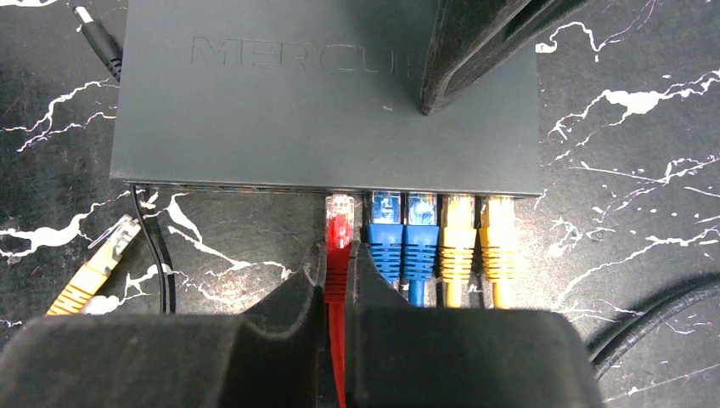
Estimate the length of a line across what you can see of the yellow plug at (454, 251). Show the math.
Actual size: about 1.3 cm
Opposite edges: (440, 251), (473, 251)
Size in pixels = 473 - 440 = 33 px
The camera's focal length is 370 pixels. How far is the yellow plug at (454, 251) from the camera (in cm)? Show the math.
Depth = focal length * actual size / size in pixels = 370 * 1.3 / 33 = 14.6 cm
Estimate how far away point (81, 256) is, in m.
0.147
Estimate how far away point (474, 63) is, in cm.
11.7
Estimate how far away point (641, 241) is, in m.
0.168
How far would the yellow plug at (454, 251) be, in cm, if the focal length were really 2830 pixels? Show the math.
Depth = focal length * actual size / size in pixels = 2830 * 1.3 / 33 = 111.5 cm
